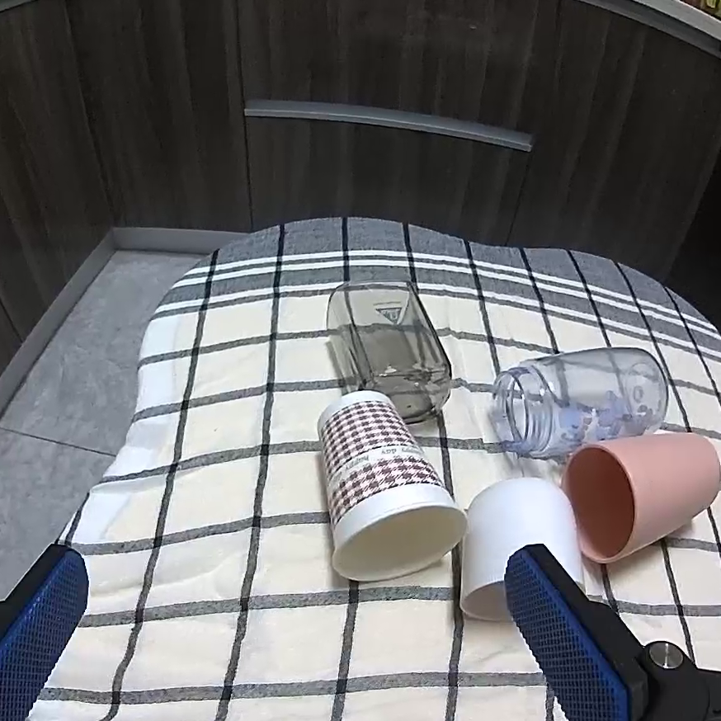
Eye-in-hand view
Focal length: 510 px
Measure longest side of the white paper cup at (395,520). (in inches) Answer in a sentence.
It comes to about 4.1 in.
Tell me the distance between the camera and the white paper cup at (395,520). (in inches) Answer in a sentence.
It's about 9.1 in away.
Along the viewing direction, how far away is the pink cup at (633,491)? (in inches) Answer in a sentence.
Its depth is about 9.0 in.
For a two-finger grasp, how wide is the white paper cup at (395,520)? (in inches) Answer in a sentence.
That'd be about 2.3 in.
